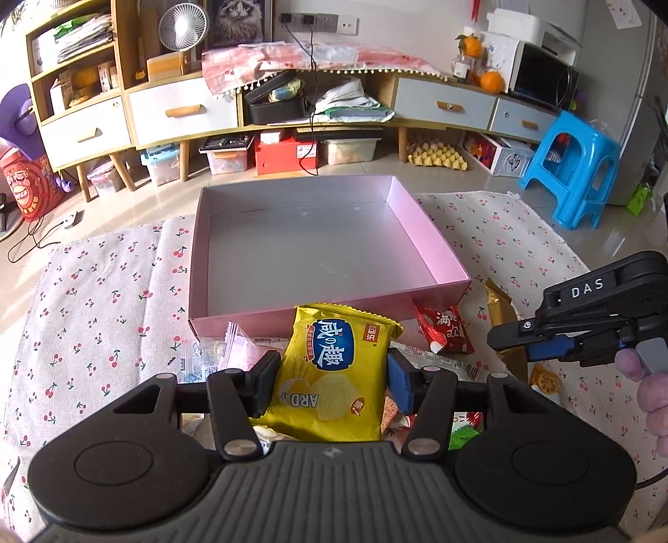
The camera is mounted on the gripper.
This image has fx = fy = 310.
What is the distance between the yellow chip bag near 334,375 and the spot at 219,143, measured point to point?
About 105.9 cm.
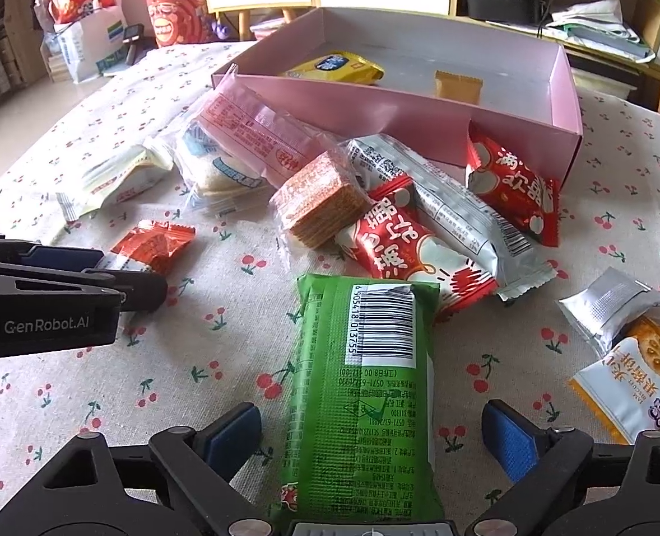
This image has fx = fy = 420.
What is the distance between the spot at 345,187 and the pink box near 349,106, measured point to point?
About 9.4 cm.
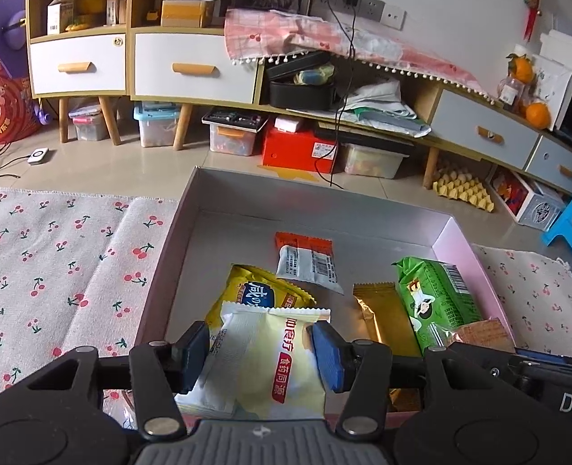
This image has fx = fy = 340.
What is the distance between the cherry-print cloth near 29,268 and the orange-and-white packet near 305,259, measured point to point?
About 22.3 cm.
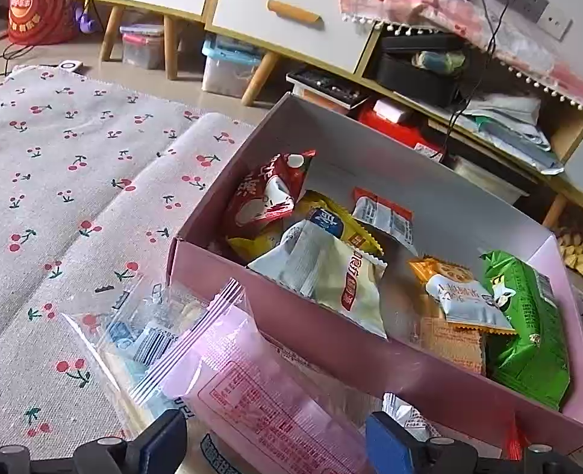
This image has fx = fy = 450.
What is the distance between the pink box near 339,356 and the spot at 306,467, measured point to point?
About 6.3 cm.
